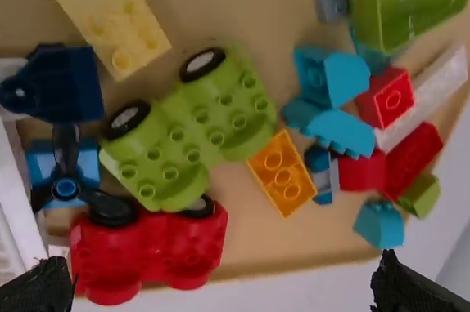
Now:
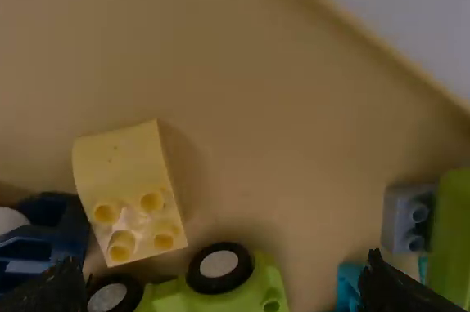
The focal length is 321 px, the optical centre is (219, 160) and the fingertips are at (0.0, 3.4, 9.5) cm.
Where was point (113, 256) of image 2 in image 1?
[118, 67]
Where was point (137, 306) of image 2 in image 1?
[150, 112]
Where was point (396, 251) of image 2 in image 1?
[329, 17]
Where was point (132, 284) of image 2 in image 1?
[141, 105]
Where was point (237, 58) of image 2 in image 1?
out of view
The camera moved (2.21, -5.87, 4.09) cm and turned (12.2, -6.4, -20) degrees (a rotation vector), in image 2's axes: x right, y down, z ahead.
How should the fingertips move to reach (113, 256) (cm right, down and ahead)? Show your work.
In image 1: (118, 67)
Lens distortion: small
Without the rotation = (118, 67) rotated by (-12.2, 6.4, 20) degrees = (183, 117)
Disparity in y = 117 - 256 = -139 px
Pixels from centre = 117 - 160 = -43 px
Depth = (focal length × move down - pixels from centre × move ahead) / disparity = (321 × (-5.87) - (-43) × 4.09) / (-139) = (-1884.27 - (-175.87)) / (-139) = -1708.4 / (-139) = 12.3 cm
Right of the camera = (x - centre x) × depth / focal length = (113 - 219) × 12.3 / 321 = -4.1 cm
Down from the camera = (y - centre y) × depth / focal length = (256 - 160) × 12.3 / 321 = 3.7 cm
Offset = (right, down, depth) - fingertips = (-4.1, 3.7, 12.3) - (0.0, 3.4, 9.5) = (-4.1, 0.3, 2.8) cm
Between the fingers? no
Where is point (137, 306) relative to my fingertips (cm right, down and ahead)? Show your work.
In image 1: (150, 112)
Lens distortion: small
Without the rotation = (150, 112) rotated by (-12.2, 6.4, 20) degrees = (195, 166)
Disparity in y = 166 - 306 = -140 px
Pixels from centre = 166 - 160 = 6 px
Depth = (focal length × move down - pixels from centre × move ahead) / disparity = (321 × (-5.87) - 6 × 4.09) / (-140) = (-1884.27 - 24.54) / (-140) = -1908.81 / (-140) = 13.6 cm
Right of the camera = (x - centre x) × depth / focal length = (137 - 219) × 13.6 / 321 = -3.5 cm
Down from the camera = (y - centre y) × depth / focal length = (306 - 160) × 13.6 / 321 = 6.2 cm
Offset = (right, down, depth) - fingertips = (-3.5, 6.2, 13.6) - (0.0, 3.4, 9.5) = (-3.5, 2.8, 4.1) cm
Between the fingers? no
